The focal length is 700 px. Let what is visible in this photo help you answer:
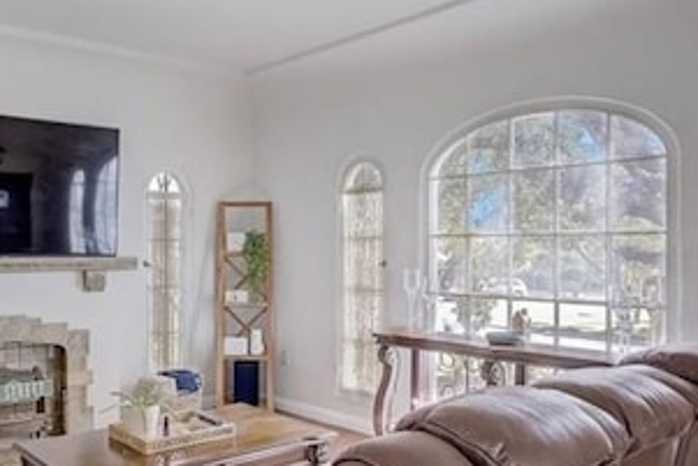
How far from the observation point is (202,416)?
3395 mm

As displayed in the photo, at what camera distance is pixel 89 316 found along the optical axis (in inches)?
191

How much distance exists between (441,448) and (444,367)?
12.8ft

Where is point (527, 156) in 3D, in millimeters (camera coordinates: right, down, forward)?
(1090, -480, 4714)

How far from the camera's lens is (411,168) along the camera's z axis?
17.1 ft

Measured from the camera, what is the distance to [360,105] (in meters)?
5.52

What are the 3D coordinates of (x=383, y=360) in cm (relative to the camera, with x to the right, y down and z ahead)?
(20, 84, 468)

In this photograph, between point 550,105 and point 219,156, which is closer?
point 550,105

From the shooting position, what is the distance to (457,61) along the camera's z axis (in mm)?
5011

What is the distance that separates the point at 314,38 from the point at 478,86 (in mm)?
1180

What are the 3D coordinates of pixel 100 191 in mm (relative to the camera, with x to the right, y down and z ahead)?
(-1885, -316, 5063)

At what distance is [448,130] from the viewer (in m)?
5.03

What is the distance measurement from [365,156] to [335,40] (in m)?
0.91

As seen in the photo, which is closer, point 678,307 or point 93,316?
point 678,307

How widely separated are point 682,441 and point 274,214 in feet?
14.9

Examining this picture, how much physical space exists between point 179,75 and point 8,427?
121 inches

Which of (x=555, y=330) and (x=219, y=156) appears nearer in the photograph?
(x=555, y=330)

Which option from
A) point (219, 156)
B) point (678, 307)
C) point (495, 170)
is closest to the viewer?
point (678, 307)

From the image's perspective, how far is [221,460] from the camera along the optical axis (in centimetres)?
290

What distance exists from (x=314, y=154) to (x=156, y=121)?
1.32m

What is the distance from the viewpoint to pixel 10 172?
4546 millimetres

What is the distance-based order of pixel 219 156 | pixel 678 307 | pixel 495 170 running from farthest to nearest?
pixel 219 156 > pixel 495 170 > pixel 678 307

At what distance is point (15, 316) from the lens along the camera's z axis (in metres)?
4.50
